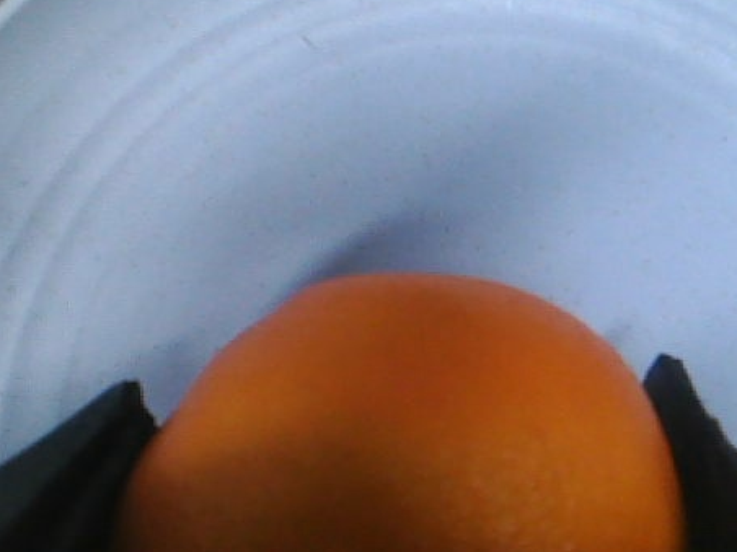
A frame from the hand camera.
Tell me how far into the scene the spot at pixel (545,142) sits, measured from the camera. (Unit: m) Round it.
0.17 m
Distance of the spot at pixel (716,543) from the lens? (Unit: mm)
88 mm
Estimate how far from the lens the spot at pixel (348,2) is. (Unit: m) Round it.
0.16 m
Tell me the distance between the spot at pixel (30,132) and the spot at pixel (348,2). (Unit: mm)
66 mm
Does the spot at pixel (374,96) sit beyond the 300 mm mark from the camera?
nope
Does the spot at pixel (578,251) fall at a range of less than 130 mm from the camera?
nope
